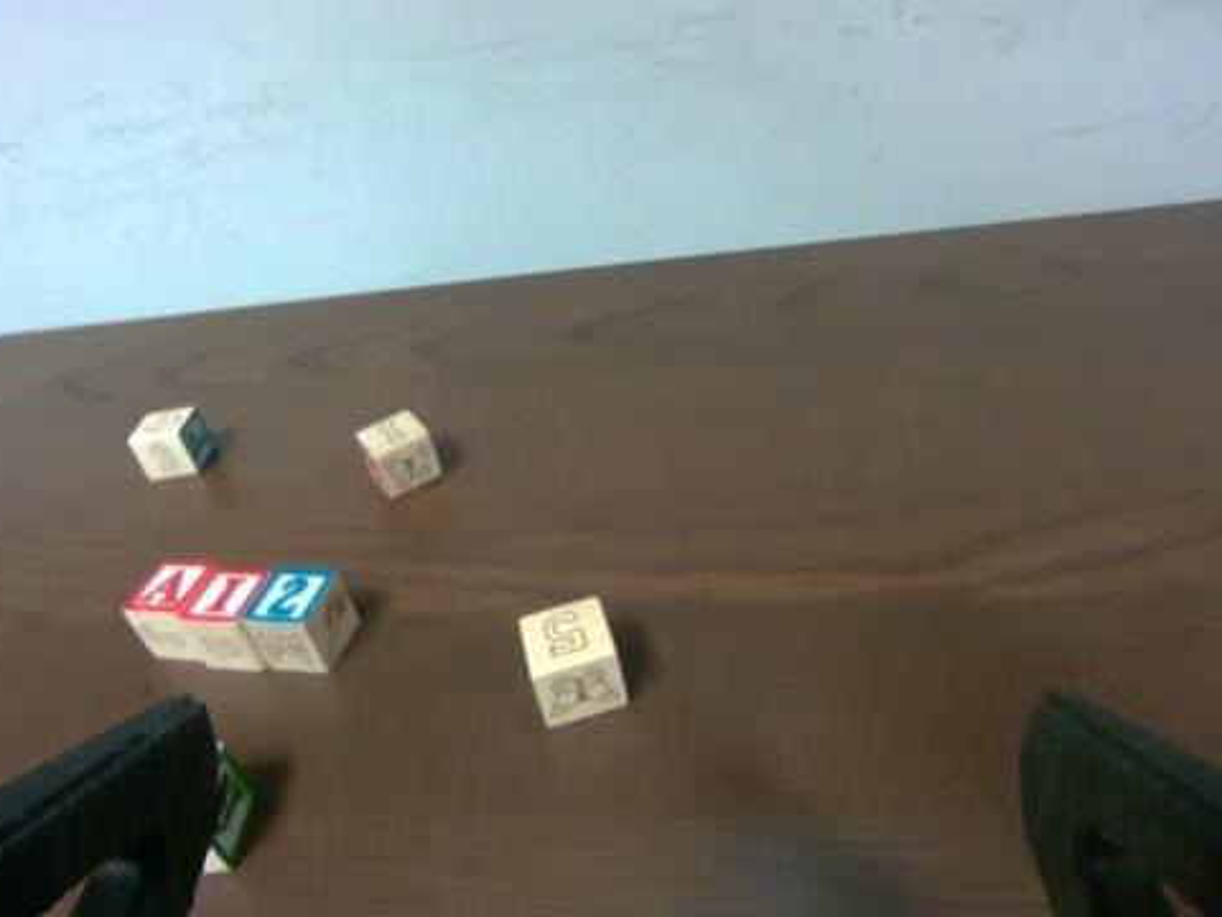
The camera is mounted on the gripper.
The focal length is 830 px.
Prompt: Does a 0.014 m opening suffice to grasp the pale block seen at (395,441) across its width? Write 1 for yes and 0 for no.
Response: 0

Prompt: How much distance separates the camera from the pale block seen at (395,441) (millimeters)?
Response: 412 mm.

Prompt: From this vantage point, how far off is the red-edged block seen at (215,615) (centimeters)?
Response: It's 33 cm away.

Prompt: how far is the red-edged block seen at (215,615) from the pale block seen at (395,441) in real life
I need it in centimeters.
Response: Approximately 12 cm.

